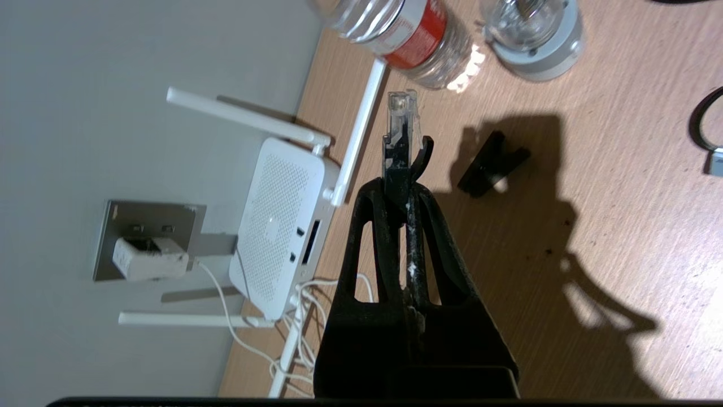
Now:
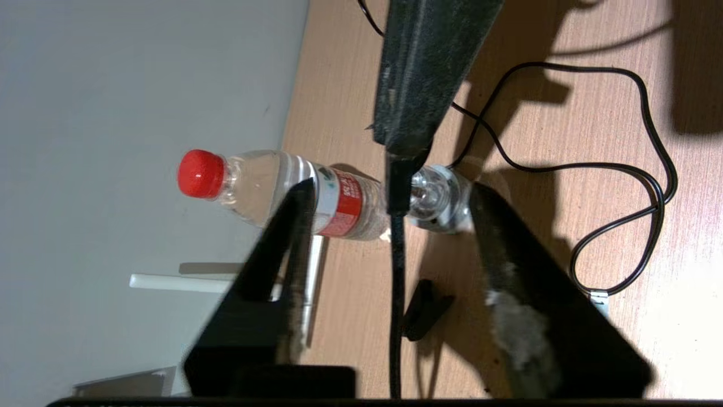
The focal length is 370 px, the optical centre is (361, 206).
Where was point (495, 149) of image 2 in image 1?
out of view
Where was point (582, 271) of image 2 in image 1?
[708, 126]
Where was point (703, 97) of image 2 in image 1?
out of view
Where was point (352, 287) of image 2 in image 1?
hidden
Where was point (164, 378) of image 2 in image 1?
[195, 214]
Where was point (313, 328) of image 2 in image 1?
[354, 183]
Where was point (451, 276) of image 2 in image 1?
[530, 130]
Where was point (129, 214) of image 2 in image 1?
[165, 23]
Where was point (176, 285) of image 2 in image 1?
[215, 110]
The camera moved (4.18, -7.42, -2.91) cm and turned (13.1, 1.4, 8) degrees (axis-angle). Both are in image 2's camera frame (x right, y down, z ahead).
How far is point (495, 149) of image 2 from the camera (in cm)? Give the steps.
Same point in image 1: out of view, so can't triangulate
Estimated depth: about 33.3 cm
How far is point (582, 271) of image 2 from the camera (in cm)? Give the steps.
Same point in image 1: (708, 126)
Lens distortion: small
Without the rotation = (708, 126) rotated by (-13.1, -1.4, -8) degrees = (672, 168)
Shift in y = 168 - 271 = -103 px
Pixels from centre = 168 - 206 = -38 px
Depth = (focal length * move down - pixels from centre * move ahead) / shift = (370 * (-7.42) - (-38) * (-2.91)) / (-103) = (-2745.4 - 110.58) / (-103) = -2855.98 / (-103) = 27.7 cm
